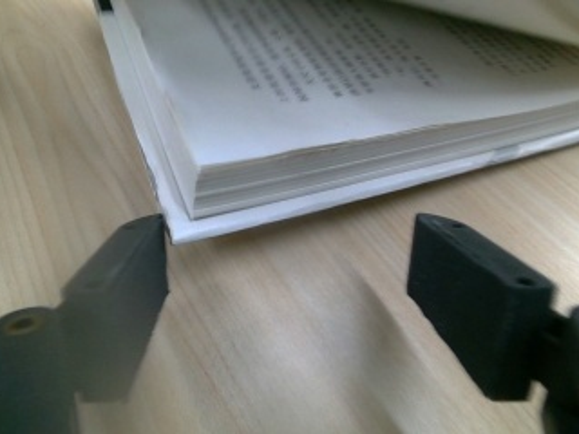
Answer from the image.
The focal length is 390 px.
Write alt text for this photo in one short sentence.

A thick open book with a white cover lies on a light wooden surface, with dark gripper jaws in front of it.

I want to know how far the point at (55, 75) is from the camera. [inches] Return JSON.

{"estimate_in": 6.1}

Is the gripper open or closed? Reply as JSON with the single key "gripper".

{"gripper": "open"}

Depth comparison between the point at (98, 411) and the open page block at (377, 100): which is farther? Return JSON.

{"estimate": "open page block at (377, 100)"}

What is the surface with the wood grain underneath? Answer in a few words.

An open book

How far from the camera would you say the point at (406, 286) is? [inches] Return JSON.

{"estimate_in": 4.7}

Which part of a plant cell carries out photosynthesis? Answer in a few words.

The chloroplast

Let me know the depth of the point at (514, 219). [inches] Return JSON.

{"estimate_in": 5.8}

